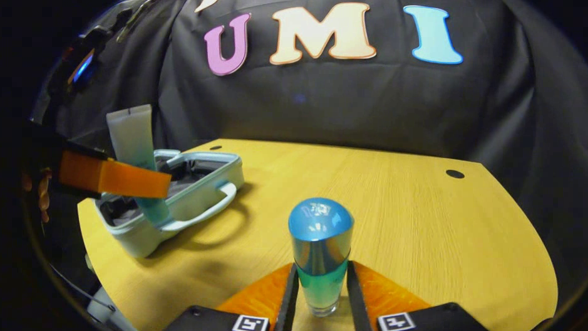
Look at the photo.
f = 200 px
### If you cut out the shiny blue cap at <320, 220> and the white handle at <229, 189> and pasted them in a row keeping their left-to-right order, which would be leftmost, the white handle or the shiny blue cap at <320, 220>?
the white handle

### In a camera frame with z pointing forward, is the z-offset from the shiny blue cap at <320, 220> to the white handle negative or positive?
positive

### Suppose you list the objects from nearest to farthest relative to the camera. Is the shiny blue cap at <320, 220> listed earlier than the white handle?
yes

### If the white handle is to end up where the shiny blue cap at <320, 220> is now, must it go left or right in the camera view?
right

